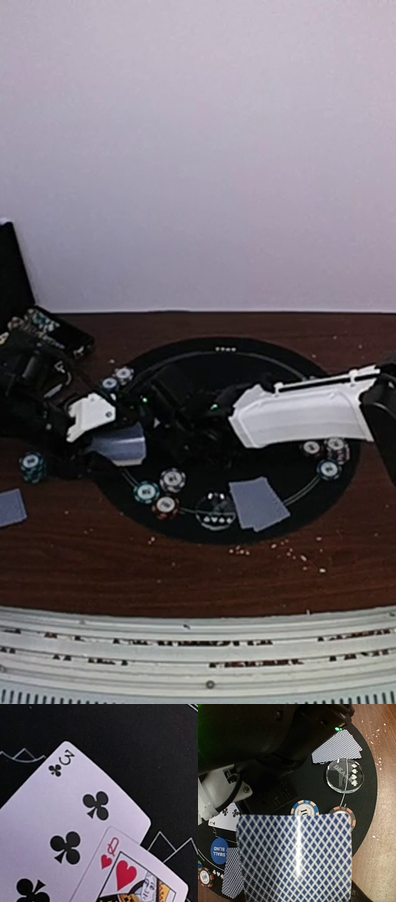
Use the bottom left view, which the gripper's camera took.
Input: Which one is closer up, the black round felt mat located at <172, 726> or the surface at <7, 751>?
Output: The surface at <7, 751>
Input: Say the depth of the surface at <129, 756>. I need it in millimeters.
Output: 156 millimeters
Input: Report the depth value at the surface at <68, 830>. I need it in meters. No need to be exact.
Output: 0.12 meters
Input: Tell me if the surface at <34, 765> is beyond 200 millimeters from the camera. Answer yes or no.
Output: No
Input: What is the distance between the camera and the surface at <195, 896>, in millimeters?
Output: 152 millimeters
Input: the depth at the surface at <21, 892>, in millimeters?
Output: 104 millimeters
